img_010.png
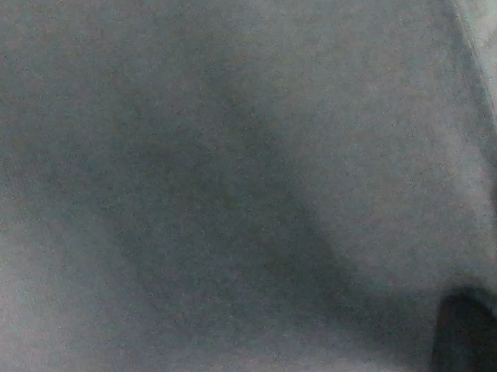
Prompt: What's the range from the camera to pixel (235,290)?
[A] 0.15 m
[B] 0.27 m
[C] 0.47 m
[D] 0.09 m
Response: [A] 0.15 m

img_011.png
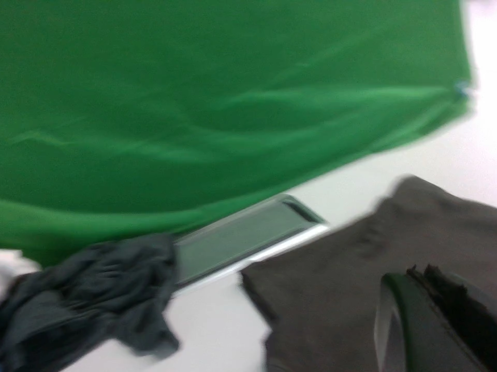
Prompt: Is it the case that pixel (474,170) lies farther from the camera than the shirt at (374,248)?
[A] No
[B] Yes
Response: [B] Yes

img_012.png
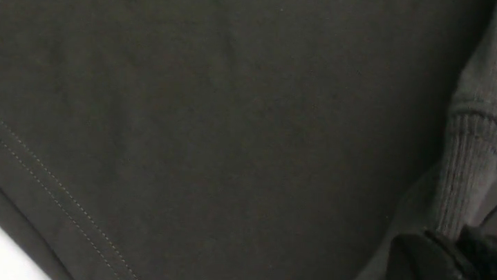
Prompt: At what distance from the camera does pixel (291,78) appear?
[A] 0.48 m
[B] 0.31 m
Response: [B] 0.31 m

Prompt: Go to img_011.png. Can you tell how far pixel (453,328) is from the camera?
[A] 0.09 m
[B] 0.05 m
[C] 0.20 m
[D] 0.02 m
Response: [A] 0.09 m

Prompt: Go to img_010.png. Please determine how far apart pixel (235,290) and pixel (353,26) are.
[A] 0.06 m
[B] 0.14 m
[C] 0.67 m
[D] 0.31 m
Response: [A] 0.06 m

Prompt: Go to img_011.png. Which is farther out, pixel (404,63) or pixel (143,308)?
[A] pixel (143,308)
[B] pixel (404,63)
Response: [B] pixel (404,63)

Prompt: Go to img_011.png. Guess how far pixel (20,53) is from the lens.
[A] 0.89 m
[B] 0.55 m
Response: [B] 0.55 m

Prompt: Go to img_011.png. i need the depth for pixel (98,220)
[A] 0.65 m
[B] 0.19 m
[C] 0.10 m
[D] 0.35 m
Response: [A] 0.65 m

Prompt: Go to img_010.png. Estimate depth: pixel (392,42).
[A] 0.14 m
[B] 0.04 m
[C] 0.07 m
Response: [A] 0.14 m

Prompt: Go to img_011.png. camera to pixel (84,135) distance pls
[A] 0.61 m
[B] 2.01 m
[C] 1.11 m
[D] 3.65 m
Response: [A] 0.61 m

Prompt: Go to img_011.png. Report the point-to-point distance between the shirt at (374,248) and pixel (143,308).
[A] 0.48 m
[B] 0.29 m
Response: [B] 0.29 m

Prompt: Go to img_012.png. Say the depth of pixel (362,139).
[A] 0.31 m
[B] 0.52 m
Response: [A] 0.31 m

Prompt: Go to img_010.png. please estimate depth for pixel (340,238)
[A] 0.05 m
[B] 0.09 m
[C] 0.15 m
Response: [C] 0.15 m

